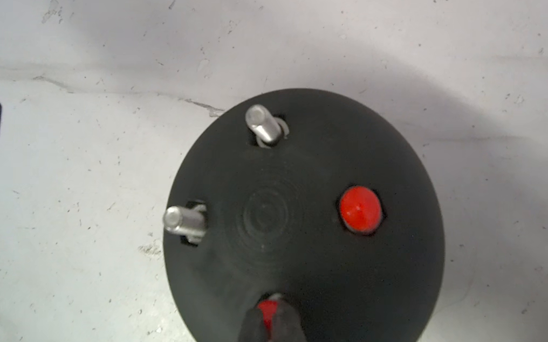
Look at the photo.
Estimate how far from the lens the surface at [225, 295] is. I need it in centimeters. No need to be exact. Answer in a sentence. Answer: The distance between the lens and the surface at [225, 295] is 12cm.
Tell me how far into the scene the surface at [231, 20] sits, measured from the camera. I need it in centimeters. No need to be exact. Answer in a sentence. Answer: Seen from the camera, the surface at [231, 20] lies at a depth of 27cm.
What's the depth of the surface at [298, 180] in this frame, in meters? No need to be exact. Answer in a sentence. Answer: From the viewpoint of this photo, the surface at [298, 180] is 0.12m away.
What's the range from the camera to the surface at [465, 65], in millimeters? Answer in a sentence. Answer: The depth of the surface at [465, 65] is 226mm.
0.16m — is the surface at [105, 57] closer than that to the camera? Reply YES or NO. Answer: NO
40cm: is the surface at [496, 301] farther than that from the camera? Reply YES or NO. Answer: NO
